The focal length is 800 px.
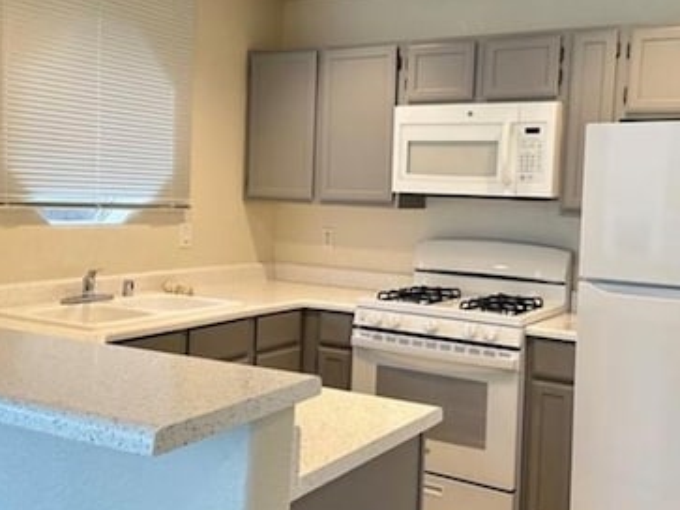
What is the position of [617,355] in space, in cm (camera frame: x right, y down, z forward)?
(96, 35, 279)

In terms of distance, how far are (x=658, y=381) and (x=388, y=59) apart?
1.88 meters

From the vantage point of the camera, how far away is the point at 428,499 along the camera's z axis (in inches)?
133

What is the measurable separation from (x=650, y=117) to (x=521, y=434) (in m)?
1.35

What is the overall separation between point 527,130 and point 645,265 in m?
0.86

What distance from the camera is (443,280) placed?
3.84 m

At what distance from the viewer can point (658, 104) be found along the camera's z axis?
309 centimetres

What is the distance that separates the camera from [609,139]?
277cm

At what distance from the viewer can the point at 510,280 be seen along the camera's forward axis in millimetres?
3661

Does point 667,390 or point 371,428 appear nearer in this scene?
point 371,428

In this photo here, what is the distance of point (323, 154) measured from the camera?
12.9 ft

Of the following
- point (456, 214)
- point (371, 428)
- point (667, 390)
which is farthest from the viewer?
point (456, 214)

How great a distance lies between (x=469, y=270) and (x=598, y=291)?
1.00m

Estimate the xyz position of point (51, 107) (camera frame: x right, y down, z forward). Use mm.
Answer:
(-1135, -580, 3132)

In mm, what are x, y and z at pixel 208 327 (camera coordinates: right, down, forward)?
(-507, 276, 3131)

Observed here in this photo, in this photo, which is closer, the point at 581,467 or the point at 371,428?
the point at 371,428

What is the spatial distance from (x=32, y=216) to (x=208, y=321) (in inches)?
31.6

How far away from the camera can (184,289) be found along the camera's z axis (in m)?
3.70

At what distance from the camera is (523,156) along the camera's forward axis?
10.9 feet

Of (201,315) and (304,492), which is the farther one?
(201,315)

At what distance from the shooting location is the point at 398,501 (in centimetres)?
161

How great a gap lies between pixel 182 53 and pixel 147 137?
455 millimetres

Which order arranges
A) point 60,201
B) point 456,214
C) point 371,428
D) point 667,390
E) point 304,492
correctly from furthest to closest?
point 456,214 > point 60,201 > point 667,390 > point 371,428 > point 304,492
